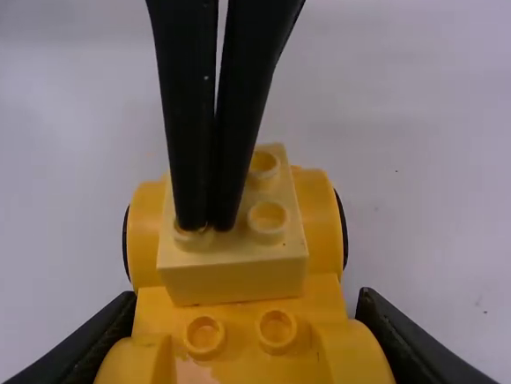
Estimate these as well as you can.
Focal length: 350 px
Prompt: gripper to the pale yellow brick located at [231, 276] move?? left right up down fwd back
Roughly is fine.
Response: Should be 4 mm to the left, 23 mm up and 12 mm back.

